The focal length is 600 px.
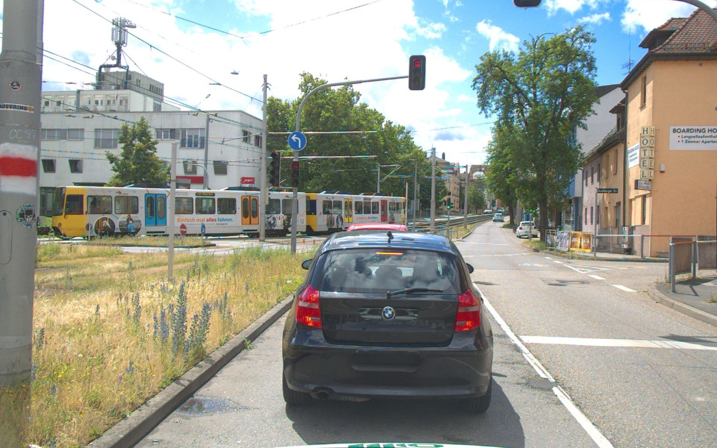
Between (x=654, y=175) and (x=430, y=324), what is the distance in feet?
83.6

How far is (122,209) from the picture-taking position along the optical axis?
3921cm

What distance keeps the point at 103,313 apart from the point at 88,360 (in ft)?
13.3

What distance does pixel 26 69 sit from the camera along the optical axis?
474 cm

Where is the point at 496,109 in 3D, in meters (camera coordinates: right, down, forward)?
(8.68, -6.95, 39.67)

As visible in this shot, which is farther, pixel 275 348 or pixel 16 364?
pixel 275 348

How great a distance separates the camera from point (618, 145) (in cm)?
3384

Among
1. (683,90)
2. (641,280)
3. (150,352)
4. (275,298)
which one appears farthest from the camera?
(683,90)

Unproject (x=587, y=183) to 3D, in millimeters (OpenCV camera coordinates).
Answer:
(16340, -2587, 44069)

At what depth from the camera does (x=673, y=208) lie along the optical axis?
26.5 m

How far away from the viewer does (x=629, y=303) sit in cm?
1189

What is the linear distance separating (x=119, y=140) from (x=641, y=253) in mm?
51032

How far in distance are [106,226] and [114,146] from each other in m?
37.4

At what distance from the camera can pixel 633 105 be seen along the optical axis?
30.3 metres

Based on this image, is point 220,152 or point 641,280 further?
point 220,152

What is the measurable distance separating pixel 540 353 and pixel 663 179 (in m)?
22.4

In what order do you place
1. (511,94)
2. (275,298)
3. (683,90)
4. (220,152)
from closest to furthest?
1. (275,298)
2. (683,90)
3. (511,94)
4. (220,152)

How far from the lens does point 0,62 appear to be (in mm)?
4733

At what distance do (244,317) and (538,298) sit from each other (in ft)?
23.0

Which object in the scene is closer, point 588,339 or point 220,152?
point 588,339

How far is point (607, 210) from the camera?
3690 cm

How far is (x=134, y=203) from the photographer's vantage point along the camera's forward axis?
42.1 metres

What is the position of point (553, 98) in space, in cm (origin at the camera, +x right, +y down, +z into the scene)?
(1111, -683, 3540)
